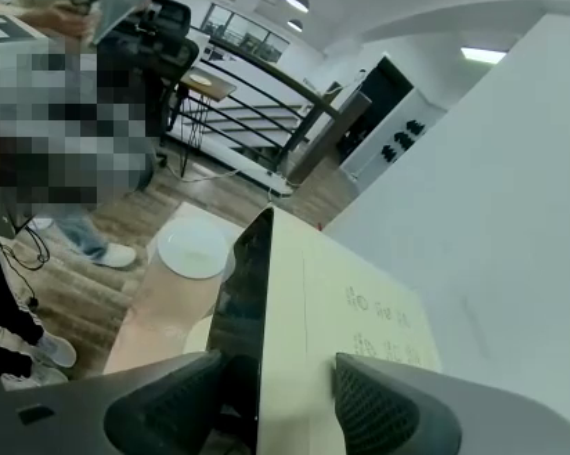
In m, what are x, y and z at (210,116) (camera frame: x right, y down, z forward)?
(-0.850, -1.310, 2.250)

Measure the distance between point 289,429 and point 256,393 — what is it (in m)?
0.022

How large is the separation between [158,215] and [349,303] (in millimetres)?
1492

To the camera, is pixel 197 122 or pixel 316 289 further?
pixel 197 122

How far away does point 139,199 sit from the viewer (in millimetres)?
1290

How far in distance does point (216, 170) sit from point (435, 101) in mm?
4372

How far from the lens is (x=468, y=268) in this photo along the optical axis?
0.416 meters

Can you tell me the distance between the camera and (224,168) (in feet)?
6.863

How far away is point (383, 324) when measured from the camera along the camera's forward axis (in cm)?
14.5

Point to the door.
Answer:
(240, 306)

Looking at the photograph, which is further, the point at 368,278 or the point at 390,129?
the point at 390,129

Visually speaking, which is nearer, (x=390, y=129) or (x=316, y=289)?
(x=316, y=289)

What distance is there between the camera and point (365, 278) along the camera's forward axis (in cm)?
16.9

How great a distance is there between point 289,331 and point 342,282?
6.6 centimetres

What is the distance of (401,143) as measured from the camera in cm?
387.1

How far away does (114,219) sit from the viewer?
1.091m

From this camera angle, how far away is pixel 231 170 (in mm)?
2124

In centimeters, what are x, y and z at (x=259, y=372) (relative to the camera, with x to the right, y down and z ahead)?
(-1.1, 6.1, 7.5)
